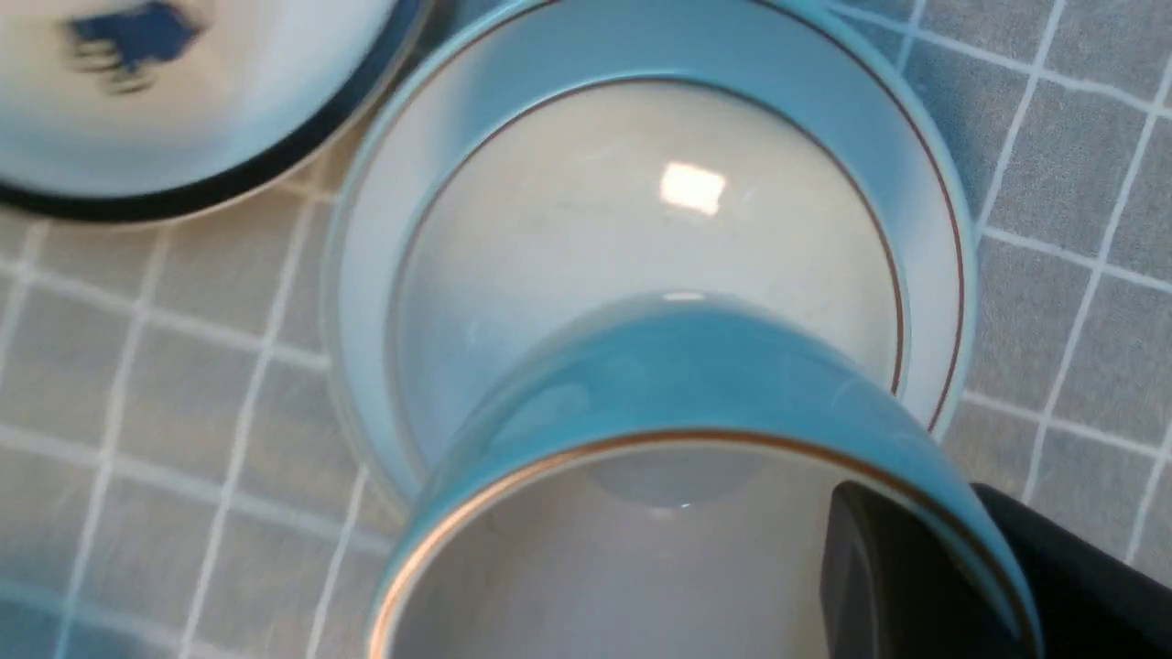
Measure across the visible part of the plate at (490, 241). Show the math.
Actual size ≈ 17.7 cm
Opposite edges: (325, 269), (960, 190)
Size in pixels = √((960 − 325)² + (269 − 190)²) = 640 px
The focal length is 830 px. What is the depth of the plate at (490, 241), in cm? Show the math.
Distance = focal length × actual size ÷ size in pixels = 830 × 17.7 ÷ 640 = 23.0 cm
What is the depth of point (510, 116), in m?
0.234
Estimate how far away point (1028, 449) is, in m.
0.251
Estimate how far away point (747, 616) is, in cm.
14.2
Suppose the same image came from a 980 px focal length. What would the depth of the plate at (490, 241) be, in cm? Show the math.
Distance = focal length × actual size ÷ size in pixels = 980 × 17.7 ÷ 640 = 27.1 cm
